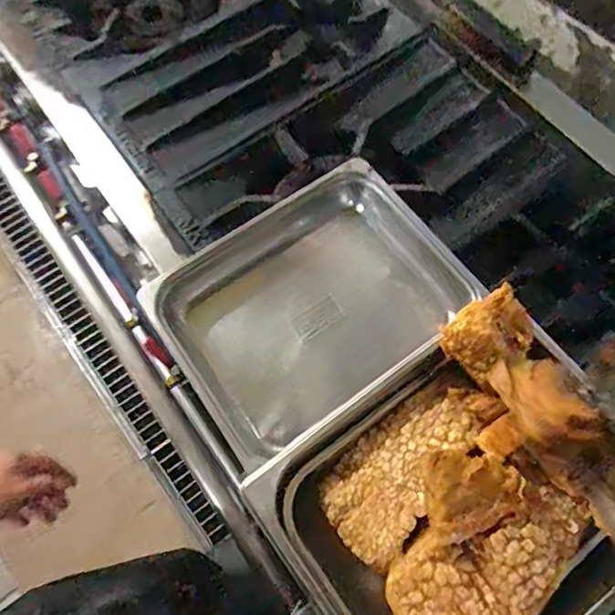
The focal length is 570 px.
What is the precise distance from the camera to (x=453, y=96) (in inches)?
32.61

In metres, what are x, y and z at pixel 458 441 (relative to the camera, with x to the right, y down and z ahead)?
(0.140, 0.124, 0.524)

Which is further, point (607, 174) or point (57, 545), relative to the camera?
point (57, 545)

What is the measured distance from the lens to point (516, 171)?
2.512 ft

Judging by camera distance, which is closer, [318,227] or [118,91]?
[318,227]

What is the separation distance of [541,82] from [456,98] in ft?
0.389

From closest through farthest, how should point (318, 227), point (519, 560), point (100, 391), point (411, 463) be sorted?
point (519, 560) < point (411, 463) < point (318, 227) < point (100, 391)

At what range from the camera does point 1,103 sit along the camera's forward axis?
94.7cm

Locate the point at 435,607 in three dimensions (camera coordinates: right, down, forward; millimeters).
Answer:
(108, 252, 476)

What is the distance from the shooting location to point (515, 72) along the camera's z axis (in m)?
0.816

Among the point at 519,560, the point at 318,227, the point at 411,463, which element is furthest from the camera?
the point at 318,227

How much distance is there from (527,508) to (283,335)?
1.045 feet

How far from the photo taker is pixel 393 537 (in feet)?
1.653

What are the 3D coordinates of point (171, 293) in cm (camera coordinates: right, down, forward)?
(-15.4, -1.6, 64.4)

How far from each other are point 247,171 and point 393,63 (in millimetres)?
289

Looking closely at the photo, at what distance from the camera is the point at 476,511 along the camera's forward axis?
47.3 cm

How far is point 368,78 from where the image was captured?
851 mm

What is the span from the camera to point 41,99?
2.981 ft

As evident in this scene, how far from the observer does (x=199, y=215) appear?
76.1 centimetres

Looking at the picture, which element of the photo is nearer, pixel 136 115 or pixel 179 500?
pixel 136 115

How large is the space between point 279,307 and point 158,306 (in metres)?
0.141

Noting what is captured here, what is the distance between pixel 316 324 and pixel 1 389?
1.329 meters

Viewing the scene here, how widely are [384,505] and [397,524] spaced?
19 mm
